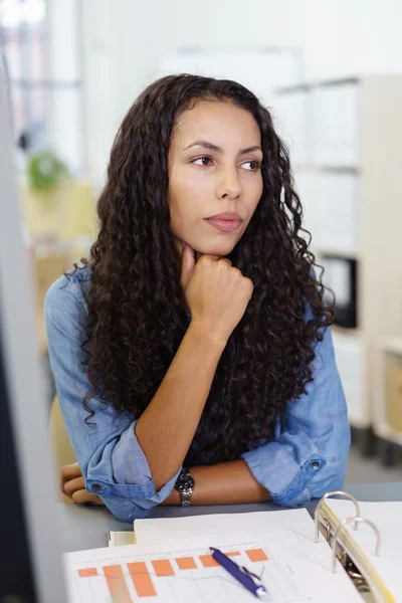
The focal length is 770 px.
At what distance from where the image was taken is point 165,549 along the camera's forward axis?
92cm

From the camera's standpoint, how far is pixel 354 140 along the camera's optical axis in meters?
3.66

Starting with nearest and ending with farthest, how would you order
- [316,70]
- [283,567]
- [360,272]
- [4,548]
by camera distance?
[4,548] → [283,567] → [360,272] → [316,70]

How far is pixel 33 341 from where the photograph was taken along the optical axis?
0.44 meters

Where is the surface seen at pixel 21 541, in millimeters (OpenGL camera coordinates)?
(-103, -137, -443)

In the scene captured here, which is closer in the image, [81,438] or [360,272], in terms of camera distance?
[81,438]

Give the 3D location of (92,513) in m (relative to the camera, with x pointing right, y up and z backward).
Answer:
(-0.16, -0.32, -1.17)

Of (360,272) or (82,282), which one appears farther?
(360,272)

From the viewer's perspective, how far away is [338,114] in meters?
3.76

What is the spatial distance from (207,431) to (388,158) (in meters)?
2.64

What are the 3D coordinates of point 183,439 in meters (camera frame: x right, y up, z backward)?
(-0.03, -0.21, -1.17)

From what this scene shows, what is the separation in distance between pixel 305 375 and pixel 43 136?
225 inches

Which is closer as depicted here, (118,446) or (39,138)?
(118,446)

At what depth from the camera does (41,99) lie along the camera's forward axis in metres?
6.63

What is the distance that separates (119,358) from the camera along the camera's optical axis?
4.11ft

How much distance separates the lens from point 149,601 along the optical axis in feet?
2.63

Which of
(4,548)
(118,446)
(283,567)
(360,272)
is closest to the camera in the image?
(4,548)

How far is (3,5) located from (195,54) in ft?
6.22

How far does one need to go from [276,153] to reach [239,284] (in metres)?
0.25

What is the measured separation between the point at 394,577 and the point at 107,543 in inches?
15.4

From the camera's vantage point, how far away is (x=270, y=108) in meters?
1.39

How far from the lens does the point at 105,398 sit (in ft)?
3.97

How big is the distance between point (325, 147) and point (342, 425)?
9.24ft
